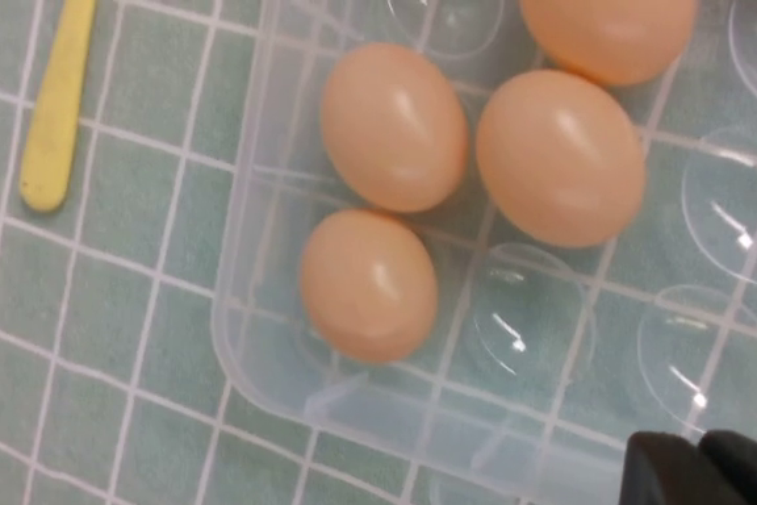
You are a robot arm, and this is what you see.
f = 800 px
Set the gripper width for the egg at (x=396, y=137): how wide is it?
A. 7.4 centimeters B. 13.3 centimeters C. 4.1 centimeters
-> C
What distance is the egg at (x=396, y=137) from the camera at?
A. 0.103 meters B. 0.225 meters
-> B
